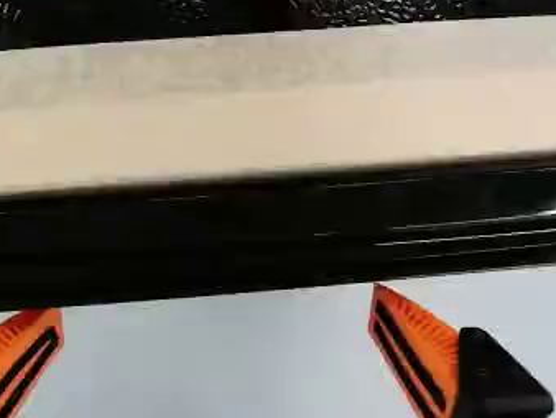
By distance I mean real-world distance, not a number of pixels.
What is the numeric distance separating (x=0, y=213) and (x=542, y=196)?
0.196 metres

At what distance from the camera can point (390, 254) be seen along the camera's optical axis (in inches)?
6.02

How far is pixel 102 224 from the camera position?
13.3 centimetres

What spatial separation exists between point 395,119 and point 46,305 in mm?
140

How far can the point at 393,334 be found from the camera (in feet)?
0.547

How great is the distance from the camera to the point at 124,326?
861mm

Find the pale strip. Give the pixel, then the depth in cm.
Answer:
(244, 104), 13.5 cm

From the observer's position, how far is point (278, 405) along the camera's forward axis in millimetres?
901

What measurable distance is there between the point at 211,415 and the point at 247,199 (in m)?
0.878

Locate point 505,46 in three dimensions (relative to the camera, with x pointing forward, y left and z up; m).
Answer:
(0.154, -0.079, 0.057)

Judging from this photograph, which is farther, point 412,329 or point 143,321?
point 143,321

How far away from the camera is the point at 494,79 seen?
0.498 feet

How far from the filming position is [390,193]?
5.93 inches

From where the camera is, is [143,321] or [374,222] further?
[143,321]

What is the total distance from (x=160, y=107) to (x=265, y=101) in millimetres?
36

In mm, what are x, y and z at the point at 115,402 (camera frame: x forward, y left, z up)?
(837, 363, -438)

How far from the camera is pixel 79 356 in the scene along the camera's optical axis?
83.5cm

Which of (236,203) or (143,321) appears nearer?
(236,203)
